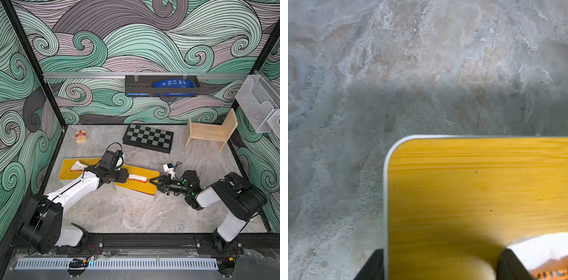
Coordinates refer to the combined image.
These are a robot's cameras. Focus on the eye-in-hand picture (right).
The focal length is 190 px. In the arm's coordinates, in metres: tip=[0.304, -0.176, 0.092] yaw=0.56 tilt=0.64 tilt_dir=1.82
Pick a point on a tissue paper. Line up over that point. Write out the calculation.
Tissue paper: pixel (557, 242)
Where the gripper would land: (443, 258)
Offset right in the picture: about 0.060 m
Offset up in the picture: about 0.005 m
Picture right, in the arm's axes = (cos(yaw), sin(yaw)) = (cos(0.56), sin(0.56)) = (0.847, 0.531)
Picture up, in the arm's axes = (-sin(yaw), cos(yaw)) = (-0.531, 0.847)
Move = offset right * picture right + offset up * picture up = 0.060 * (0.847, 0.531) + 0.005 * (-0.531, 0.847) = (0.048, 0.036) m
Goal = tip + move = (0.304, -0.176) + (0.048, 0.036) = (0.352, -0.140) m
Length of the move = sqrt(0.048^2 + 0.036^2) = 0.060 m
Lined up to begin with (within 0.02 m)? 0.060 >= 0.02, so no
